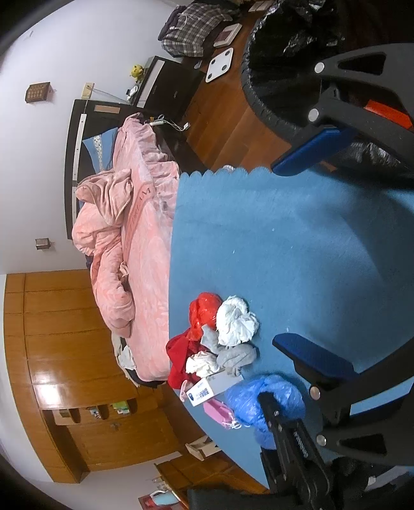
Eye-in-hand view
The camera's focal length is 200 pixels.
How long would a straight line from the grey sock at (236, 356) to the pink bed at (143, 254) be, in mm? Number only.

641

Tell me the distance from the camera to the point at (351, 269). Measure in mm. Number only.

136

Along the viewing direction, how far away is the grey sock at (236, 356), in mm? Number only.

205

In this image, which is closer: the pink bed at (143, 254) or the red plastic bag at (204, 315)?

red plastic bag

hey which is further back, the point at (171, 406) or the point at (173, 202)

point at (171, 406)

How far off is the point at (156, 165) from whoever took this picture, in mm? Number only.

918

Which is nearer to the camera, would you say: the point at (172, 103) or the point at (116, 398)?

point at (172, 103)

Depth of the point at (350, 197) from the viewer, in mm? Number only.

135

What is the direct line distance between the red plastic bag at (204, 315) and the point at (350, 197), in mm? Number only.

222

